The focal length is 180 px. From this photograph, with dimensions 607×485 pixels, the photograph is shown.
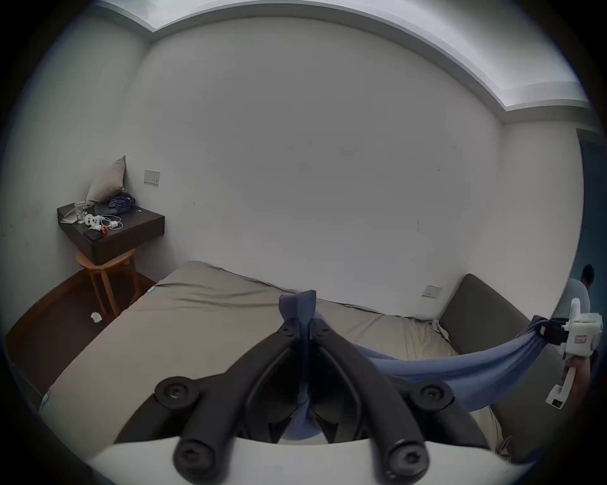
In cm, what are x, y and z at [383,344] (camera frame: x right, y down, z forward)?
(44.9, 57.0, 84.4)

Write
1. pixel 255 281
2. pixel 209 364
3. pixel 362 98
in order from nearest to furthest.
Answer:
pixel 209 364
pixel 362 98
pixel 255 281

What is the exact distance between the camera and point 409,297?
1115 mm

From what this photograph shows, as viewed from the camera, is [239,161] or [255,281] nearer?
[239,161]

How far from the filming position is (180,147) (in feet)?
2.82

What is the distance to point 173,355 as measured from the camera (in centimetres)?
46.1

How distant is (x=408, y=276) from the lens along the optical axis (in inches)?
41.71

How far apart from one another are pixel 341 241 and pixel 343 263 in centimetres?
14.3

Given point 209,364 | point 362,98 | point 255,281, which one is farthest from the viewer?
point 255,281

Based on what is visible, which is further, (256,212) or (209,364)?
(256,212)

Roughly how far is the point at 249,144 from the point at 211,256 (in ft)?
2.42

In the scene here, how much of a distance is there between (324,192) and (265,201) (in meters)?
0.32

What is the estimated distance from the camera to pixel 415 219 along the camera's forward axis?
3.090 feet

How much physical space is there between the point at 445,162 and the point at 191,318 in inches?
63.83

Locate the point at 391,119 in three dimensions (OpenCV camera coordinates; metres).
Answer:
(0.488, -0.692, 0.770)

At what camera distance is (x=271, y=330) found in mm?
771

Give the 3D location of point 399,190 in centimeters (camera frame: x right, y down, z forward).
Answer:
(54.1, -29.7, 89.8)

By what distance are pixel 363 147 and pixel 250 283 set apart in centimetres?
102.0

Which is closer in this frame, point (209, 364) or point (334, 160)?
point (209, 364)

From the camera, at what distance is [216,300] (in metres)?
0.82

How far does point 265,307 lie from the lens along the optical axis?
0.91 meters

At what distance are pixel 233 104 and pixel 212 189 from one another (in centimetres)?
52.4

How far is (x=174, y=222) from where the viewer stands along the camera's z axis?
1019 millimetres
